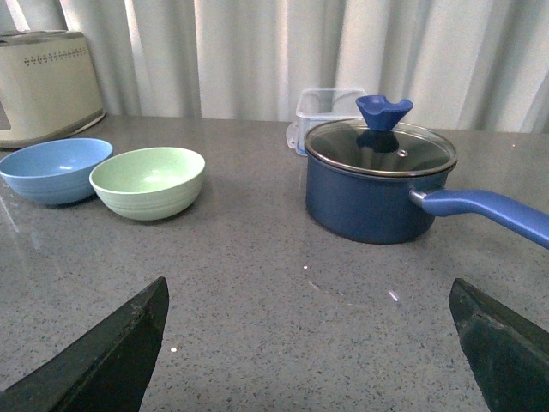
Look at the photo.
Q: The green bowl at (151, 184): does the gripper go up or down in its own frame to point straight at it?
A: down
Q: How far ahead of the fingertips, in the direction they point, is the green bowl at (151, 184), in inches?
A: 13.9
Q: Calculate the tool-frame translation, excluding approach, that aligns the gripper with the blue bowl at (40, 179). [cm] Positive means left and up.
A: [28.1, -9.7]
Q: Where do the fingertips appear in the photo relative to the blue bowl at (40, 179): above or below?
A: below
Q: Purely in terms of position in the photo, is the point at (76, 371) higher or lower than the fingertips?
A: lower
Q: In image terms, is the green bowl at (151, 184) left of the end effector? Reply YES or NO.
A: YES
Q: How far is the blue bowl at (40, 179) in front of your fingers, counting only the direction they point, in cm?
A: 28.1
